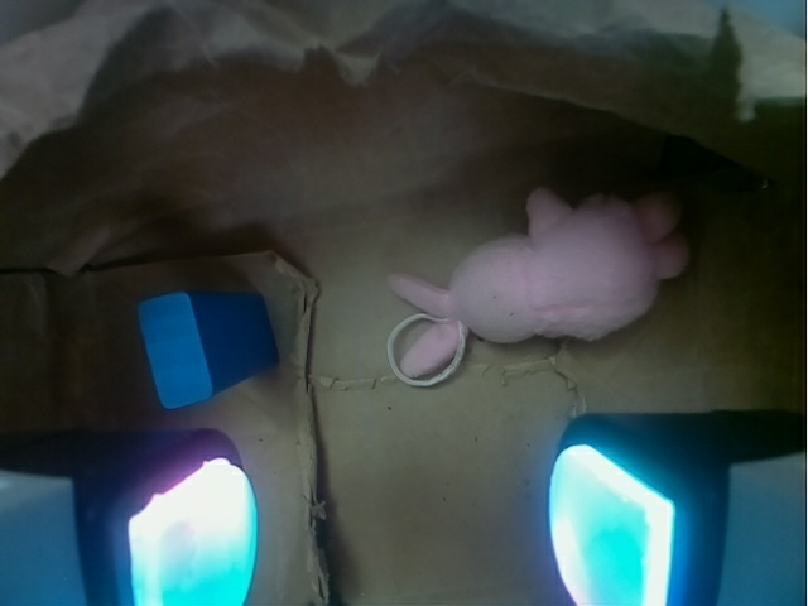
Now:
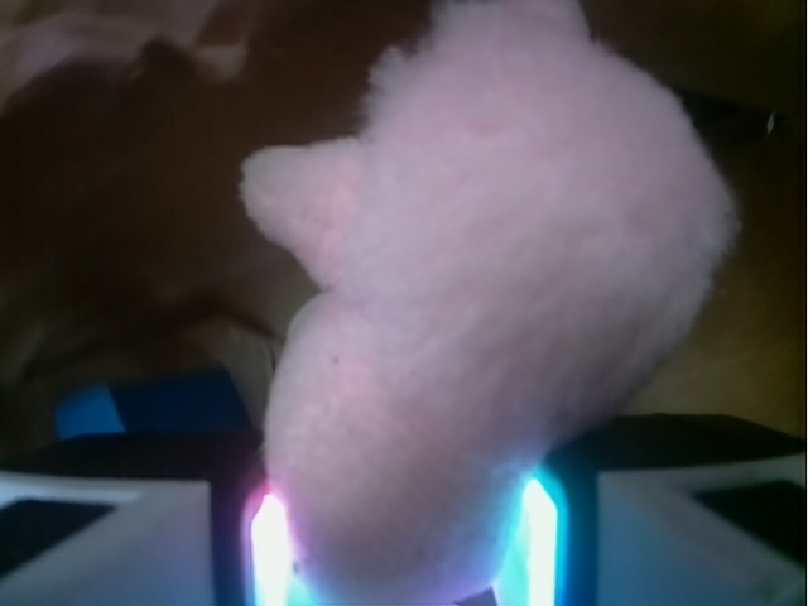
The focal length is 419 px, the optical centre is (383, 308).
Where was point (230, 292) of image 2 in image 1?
[277, 230]
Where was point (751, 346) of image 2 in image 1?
[710, 355]
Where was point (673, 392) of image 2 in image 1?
[636, 380]
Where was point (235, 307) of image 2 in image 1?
[280, 244]
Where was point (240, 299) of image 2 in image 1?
[285, 238]
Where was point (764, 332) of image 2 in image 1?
[723, 345]
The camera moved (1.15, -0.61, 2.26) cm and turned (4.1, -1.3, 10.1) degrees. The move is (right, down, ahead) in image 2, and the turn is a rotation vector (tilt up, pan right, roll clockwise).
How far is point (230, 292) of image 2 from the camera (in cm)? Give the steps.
Same point in image 1: (277, 230)
Lens distortion: small
With the camera's turn undone = (277, 230) rotated by (-4.1, 1.3, -10.1) degrees = (279, 279)
Shift in x = 279 - 230 = 49 px
Pixels from centre = 279 - 383 = -104 px
Depth = (focal length · move right - pixels from centre · move ahead) / shift = (419 · 1.15 - (-104) · 2.26) / 49 = (481.85 - (-235.04)) / 49 = 716.89 / 49 = 14.6 cm
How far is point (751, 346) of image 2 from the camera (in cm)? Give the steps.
Same point in image 1: (710, 355)
Lens distortion: too large to triangulate
Depth ≈ 12.3 cm
